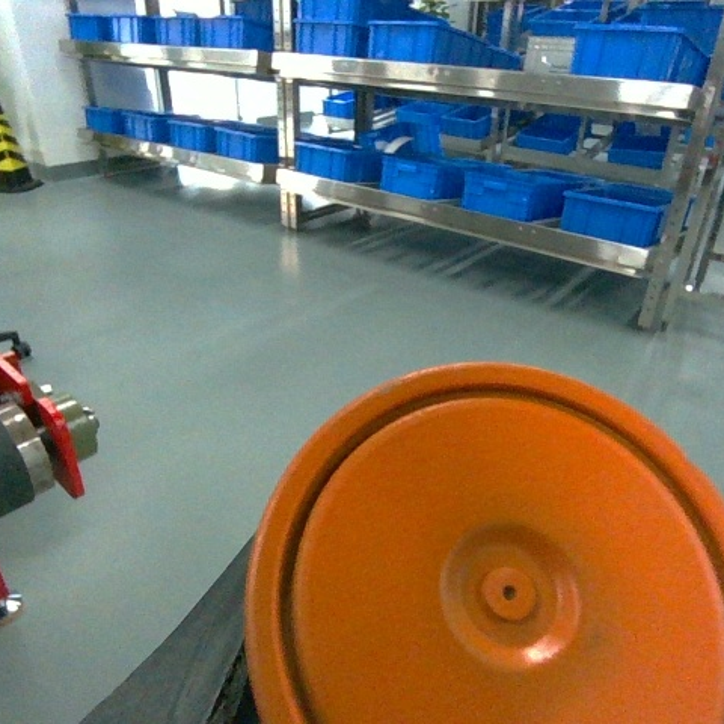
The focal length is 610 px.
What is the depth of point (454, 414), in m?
0.066
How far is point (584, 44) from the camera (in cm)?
208.9
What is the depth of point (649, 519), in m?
0.066
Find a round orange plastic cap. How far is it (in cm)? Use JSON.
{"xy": [489, 546], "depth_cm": 6.7}
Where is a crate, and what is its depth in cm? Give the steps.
Pixel: (635, 225)
Opposite edges: (564, 207), (664, 220)
Apparent size = sqrt((664 - 564)**2 + (220 - 207)**2) = 101 px
Real size ~ 36.5 cm
Depth = focal length * real size / apparent size = 610 * 36.5 / 101 = 220.4 cm
